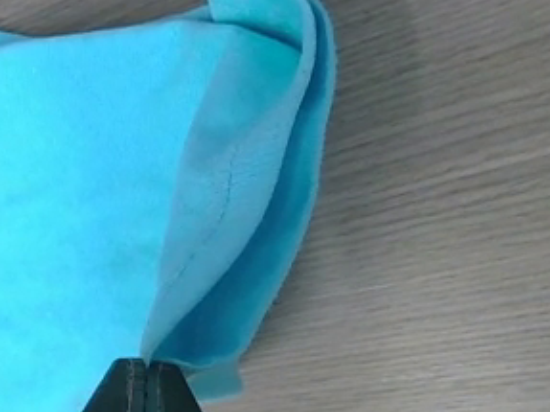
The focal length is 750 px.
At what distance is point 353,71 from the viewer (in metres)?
0.244

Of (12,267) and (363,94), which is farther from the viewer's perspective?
(12,267)

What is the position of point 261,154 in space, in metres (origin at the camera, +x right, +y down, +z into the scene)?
(-0.004, -0.014, 0.213)

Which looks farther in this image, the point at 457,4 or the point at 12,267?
the point at 12,267

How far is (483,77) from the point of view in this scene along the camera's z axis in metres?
0.233

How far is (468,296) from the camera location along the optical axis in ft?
0.807

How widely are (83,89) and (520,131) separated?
0.142 meters

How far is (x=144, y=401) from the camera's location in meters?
0.113

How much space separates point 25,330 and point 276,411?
109 mm

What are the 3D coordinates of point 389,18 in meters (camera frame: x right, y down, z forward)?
(0.033, -0.055, 0.238)

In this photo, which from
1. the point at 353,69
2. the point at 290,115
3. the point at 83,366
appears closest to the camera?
the point at 290,115

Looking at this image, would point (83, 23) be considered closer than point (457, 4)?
No

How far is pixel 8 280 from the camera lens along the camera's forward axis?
295 mm

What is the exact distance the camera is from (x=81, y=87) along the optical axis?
10.36 inches

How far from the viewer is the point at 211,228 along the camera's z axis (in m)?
0.196

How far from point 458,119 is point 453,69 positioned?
0.015 meters

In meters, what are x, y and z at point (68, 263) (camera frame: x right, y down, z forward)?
(-0.080, 0.022, 0.284)

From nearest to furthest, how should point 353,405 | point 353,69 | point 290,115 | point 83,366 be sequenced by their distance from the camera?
point 290,115, point 353,69, point 353,405, point 83,366

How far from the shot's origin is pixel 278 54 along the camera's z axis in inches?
9.34

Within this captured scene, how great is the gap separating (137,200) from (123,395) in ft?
0.529

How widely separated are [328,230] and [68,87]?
0.104 metres

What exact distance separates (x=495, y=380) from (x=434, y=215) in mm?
57

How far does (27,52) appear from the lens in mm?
262
